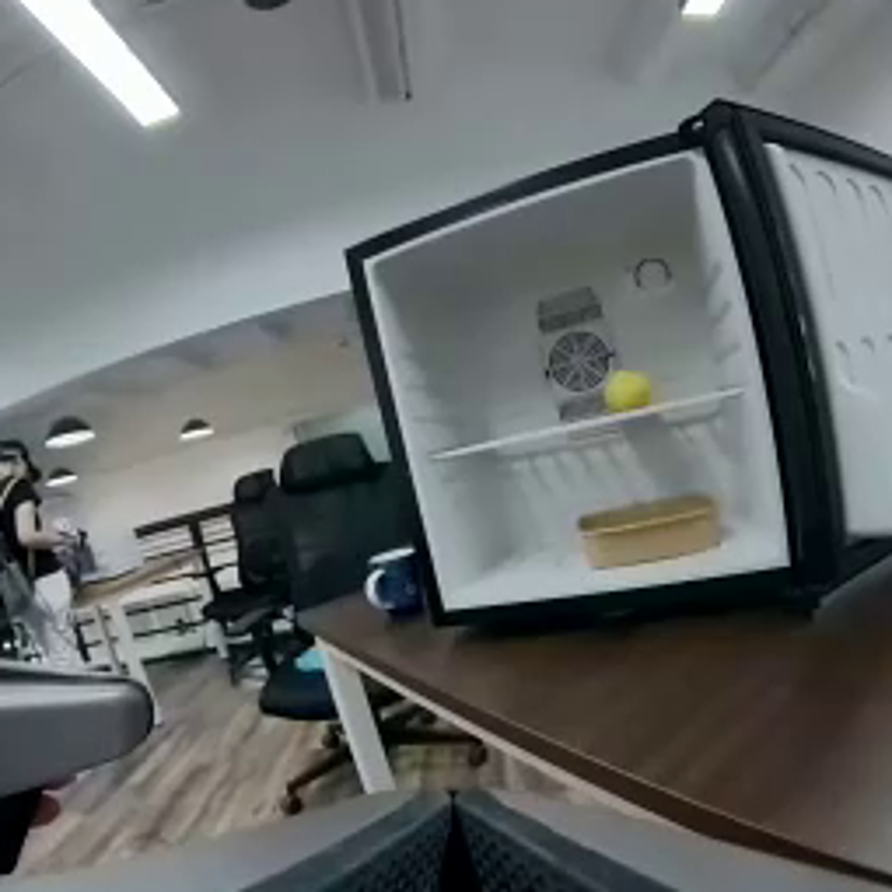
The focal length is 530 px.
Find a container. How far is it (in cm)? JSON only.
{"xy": [645, 533], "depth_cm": 57.9}
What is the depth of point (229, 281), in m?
3.061
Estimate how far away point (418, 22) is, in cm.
239.1
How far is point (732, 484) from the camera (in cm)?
68.0
